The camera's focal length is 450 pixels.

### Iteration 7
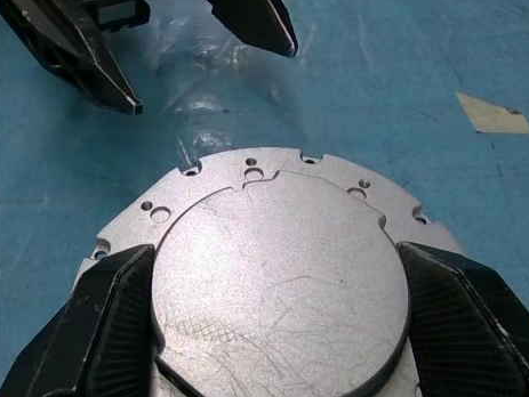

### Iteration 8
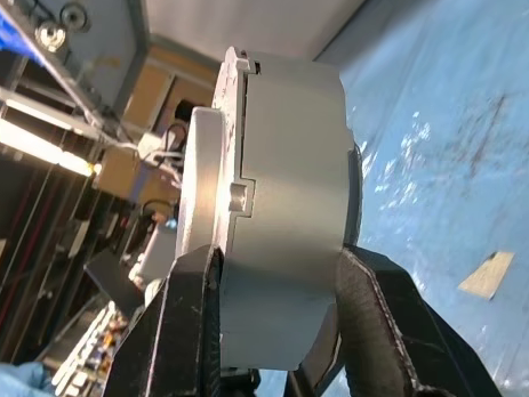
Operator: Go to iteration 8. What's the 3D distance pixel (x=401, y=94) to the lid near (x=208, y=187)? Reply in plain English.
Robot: Somewhere around 40.8 centimetres.
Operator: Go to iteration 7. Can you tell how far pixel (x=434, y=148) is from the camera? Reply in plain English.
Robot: It's 20.4 centimetres away.
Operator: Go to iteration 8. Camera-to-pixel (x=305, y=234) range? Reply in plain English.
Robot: Its depth is about 9.7 centimetres.
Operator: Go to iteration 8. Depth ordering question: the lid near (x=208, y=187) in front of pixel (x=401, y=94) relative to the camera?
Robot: yes
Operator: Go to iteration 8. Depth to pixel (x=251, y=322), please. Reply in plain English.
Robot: Its depth is about 10.4 centimetres.
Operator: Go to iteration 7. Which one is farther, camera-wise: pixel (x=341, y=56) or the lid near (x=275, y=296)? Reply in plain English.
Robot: The farther one is pixel (x=341, y=56).
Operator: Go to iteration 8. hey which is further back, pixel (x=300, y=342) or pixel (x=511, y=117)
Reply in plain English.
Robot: The more distant is pixel (x=511, y=117).
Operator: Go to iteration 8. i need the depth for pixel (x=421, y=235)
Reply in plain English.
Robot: About 31.9 centimetres from the camera.
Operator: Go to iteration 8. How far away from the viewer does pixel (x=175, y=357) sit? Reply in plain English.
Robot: 6.3 centimetres.
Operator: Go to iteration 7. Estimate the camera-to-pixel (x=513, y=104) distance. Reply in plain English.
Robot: It's about 22.8 centimetres away.
